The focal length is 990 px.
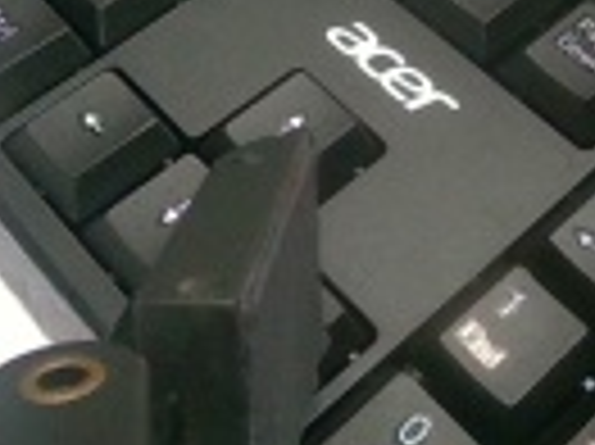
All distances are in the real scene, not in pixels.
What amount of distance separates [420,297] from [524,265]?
0.045 ft

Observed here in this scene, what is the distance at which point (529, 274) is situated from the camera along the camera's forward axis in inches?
4.66

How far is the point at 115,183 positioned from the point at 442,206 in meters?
0.04

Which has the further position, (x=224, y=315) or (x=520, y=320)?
(x=520, y=320)

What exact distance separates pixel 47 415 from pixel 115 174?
7.1 centimetres

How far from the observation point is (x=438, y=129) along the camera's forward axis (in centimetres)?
13.4

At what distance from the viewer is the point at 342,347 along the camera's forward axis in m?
0.12

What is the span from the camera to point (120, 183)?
135 millimetres

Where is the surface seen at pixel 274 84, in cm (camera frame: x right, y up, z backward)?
(-0.3, 2.0, -14.1)

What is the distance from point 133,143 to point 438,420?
0.180 feet

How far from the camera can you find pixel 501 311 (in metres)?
0.12

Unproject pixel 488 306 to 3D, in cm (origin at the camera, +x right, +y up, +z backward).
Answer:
(2.3, -1.0, -11.7)

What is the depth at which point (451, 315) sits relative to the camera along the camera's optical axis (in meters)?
0.12

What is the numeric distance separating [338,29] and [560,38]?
0.107ft

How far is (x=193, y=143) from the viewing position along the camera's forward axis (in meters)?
0.14

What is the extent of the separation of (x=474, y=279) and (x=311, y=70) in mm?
40

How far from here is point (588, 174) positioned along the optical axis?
0.13 m

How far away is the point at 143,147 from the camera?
0.14m

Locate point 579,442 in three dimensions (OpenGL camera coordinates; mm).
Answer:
(31, -24, -108)
